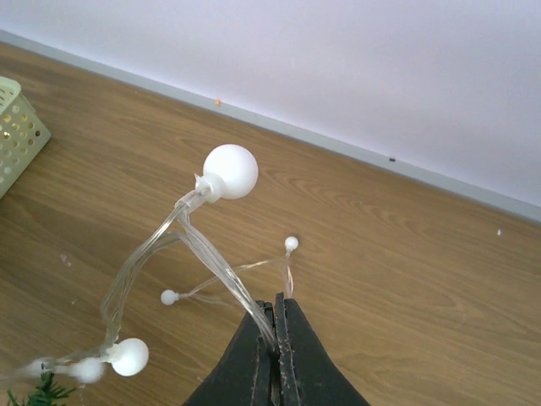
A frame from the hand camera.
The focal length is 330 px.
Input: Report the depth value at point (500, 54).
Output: 28.8 centimetres
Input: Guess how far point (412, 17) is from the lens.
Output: 29.0 centimetres
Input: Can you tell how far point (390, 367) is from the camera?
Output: 33.1 centimetres
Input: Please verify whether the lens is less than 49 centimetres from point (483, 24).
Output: yes
